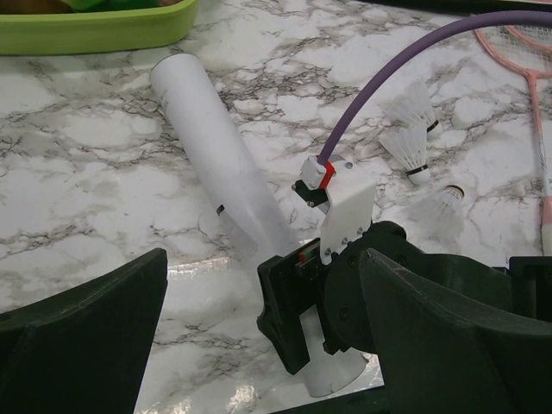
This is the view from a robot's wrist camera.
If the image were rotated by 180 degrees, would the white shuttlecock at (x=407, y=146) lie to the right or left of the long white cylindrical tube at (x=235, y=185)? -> Left
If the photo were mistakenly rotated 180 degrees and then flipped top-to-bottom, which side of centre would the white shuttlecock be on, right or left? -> Left
